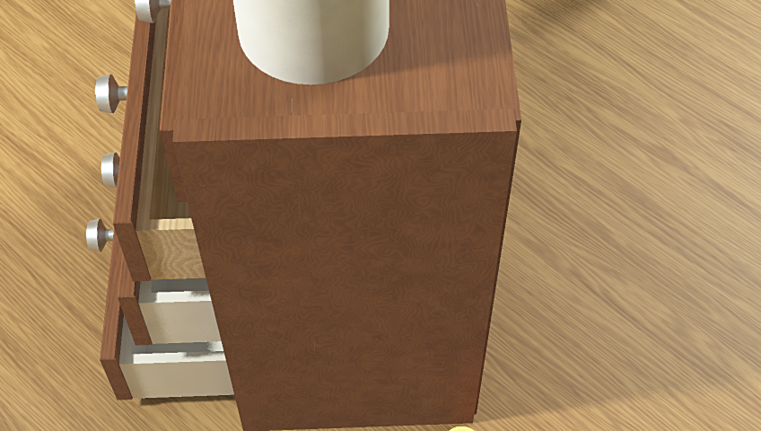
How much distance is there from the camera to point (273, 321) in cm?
78.1

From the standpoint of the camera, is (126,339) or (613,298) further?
(613,298)

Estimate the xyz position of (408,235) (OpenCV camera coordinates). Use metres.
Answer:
(0.017, 0.012, 0.701)

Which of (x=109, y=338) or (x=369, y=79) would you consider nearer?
(x=369, y=79)

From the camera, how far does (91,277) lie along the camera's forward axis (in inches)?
39.65

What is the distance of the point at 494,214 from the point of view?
2.249ft

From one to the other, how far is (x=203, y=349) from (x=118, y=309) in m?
0.088

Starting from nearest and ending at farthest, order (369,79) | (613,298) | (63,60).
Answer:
(369,79), (613,298), (63,60)

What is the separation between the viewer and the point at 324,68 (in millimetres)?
631

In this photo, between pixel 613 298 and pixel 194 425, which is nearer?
pixel 194 425

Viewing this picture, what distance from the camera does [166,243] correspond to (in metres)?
0.744

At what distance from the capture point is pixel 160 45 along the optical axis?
818mm

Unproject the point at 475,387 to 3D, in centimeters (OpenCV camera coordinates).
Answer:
(7.1, 12.9, 87.6)

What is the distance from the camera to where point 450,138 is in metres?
0.624

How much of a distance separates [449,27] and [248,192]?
14.8 cm

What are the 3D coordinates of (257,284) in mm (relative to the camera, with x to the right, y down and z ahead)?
(-78, 44, 741)

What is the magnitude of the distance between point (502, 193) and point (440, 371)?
8.83 inches

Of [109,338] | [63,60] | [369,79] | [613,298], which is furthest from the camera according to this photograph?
[63,60]

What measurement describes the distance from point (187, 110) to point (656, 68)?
2.094ft

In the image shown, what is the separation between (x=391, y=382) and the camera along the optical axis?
864 millimetres

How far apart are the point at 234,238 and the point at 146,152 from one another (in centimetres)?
11.0

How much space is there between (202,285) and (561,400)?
30.3 cm

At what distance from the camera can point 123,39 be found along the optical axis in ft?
3.819
